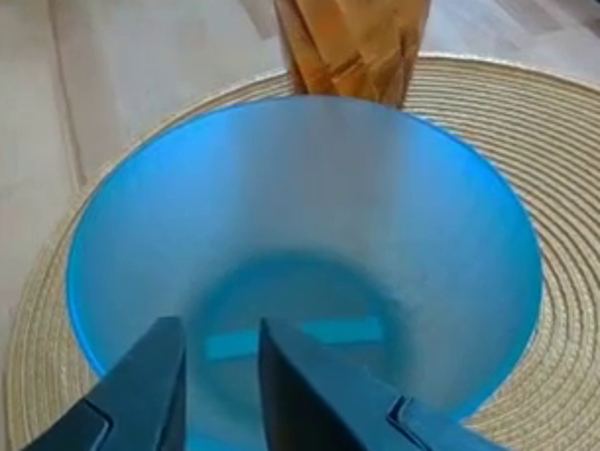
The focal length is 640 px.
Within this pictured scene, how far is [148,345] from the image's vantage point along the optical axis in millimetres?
89

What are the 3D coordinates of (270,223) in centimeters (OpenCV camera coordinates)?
(-1.6, -0.1, 32.0)

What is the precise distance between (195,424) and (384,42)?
0.20m

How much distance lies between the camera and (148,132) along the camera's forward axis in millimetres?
393

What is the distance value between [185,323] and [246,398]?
46 millimetres

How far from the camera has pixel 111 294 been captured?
254mm

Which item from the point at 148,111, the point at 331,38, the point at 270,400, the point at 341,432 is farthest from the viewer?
the point at 148,111

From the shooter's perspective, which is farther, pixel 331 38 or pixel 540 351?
pixel 331 38

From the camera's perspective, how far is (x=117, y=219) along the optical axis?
0.882 feet

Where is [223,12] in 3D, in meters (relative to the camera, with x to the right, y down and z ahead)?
(-0.059, -0.159, 0.480)

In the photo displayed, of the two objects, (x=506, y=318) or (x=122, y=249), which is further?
(x=122, y=249)

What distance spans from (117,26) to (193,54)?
0.08 meters

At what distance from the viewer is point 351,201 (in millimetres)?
315

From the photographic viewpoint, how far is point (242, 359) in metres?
0.29

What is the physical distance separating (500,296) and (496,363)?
30mm

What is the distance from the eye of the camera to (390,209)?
307 millimetres

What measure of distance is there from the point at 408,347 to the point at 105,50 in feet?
1.03

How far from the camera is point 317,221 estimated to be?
32.1 cm

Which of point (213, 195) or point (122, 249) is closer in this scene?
point (122, 249)

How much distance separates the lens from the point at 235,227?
0.31 m

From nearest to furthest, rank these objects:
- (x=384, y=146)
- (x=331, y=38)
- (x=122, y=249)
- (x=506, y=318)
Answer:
(x=506, y=318)
(x=122, y=249)
(x=384, y=146)
(x=331, y=38)

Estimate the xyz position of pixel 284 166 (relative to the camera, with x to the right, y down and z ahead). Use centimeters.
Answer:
(-0.9, -2.8, 31.3)

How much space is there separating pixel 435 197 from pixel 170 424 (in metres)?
0.23
